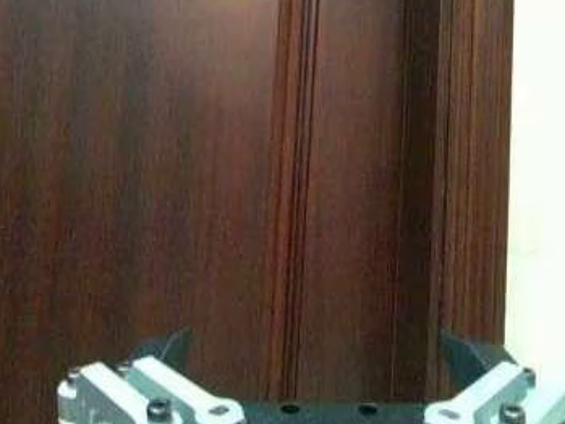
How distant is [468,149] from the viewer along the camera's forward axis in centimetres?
55.4

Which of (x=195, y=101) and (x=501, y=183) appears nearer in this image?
(x=501, y=183)

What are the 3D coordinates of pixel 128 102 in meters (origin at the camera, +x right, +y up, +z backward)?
(-0.179, 0.097, -0.613)

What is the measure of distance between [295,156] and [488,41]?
240 mm

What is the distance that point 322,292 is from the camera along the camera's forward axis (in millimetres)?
649

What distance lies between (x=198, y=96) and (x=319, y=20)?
0.548ft

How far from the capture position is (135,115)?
0.614 meters

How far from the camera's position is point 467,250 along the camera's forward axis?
0.553m

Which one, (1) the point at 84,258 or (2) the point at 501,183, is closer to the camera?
(2) the point at 501,183

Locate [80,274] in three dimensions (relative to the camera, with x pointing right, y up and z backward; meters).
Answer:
(-0.229, -0.052, -0.606)

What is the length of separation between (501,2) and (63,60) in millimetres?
492

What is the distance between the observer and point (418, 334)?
58.9cm

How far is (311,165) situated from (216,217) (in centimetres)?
12.5

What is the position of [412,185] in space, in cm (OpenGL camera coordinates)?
(15.5, 2.5, -62.4)

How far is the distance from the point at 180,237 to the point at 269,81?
0.176 metres

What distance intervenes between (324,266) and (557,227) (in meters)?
0.267

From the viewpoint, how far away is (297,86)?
64.4 centimetres

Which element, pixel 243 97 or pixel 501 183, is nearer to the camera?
pixel 501 183

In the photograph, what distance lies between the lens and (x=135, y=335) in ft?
2.020

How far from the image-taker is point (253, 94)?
636mm

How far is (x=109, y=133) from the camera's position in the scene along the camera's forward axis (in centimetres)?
61.0
